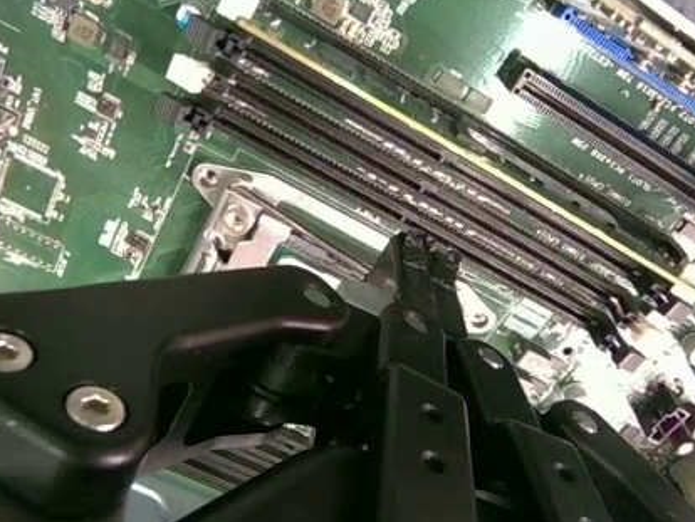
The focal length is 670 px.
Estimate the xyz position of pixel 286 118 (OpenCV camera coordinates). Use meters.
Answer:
(-0.016, -0.038, 0.180)

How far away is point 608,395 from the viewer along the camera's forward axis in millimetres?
223

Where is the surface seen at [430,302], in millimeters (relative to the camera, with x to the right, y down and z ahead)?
(17, 9, 136)

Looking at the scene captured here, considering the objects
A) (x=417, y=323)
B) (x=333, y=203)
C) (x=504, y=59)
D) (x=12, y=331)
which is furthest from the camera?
(x=333, y=203)

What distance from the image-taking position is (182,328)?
9.1 centimetres

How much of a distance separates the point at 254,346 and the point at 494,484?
0.042 meters

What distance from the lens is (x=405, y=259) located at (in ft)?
0.499

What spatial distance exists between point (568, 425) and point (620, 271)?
9.4 centimetres

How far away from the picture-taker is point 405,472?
0.256ft

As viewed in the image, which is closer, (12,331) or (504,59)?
(12,331)

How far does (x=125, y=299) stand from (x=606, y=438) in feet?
0.277

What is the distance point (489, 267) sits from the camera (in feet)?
0.655

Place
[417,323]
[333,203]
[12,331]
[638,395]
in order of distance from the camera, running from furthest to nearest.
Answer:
[638,395], [333,203], [417,323], [12,331]

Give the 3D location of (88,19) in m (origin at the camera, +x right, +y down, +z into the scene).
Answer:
(-0.066, -0.061, 0.174)

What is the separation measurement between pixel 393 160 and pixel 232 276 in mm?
90

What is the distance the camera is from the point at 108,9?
6.91 inches

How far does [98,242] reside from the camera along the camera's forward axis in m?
0.205

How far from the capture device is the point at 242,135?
0.601 ft

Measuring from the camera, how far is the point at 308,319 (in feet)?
0.353

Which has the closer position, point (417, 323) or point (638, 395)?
point (417, 323)

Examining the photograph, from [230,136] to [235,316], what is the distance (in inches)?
3.73

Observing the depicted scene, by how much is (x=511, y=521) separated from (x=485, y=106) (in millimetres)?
121

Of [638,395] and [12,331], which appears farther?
[638,395]
